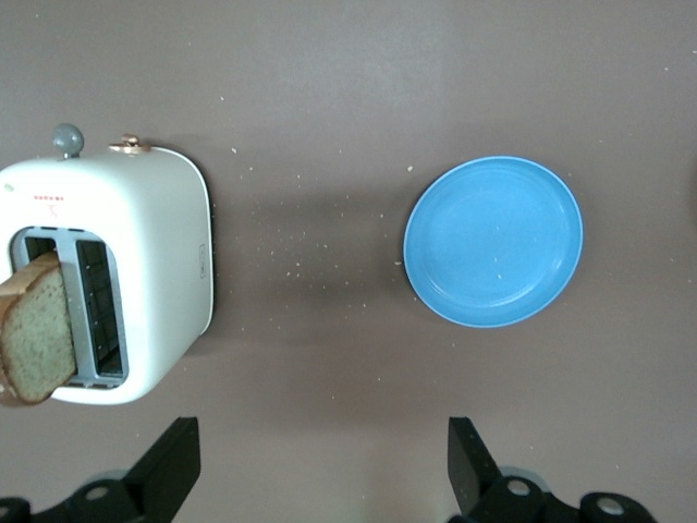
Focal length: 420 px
### Okay, so there's the slice. Is the blue plate seen at (494,234) farther from the camera than that, or closer?
Farther.

### which way does the toaster need to move to get to the blue plate seen at (494,234)? left or right?
Right.

### Which side should the gripper move toward to increase its distance from the slice?
Right.

